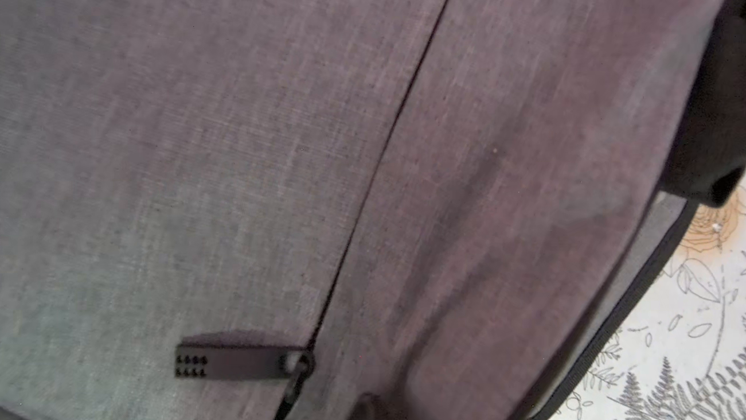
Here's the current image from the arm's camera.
Distance of the fabric at pixel (188,101) from the gripper fingertips? (in inches) Roughly is fine. Return JSON.
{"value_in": 4}
